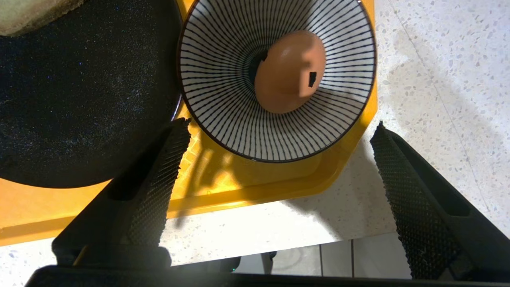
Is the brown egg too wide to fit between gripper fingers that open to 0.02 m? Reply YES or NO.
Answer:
YES
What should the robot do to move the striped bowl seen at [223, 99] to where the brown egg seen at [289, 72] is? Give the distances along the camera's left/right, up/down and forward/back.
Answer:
right 0.044 m; up 0.014 m; back 0.016 m
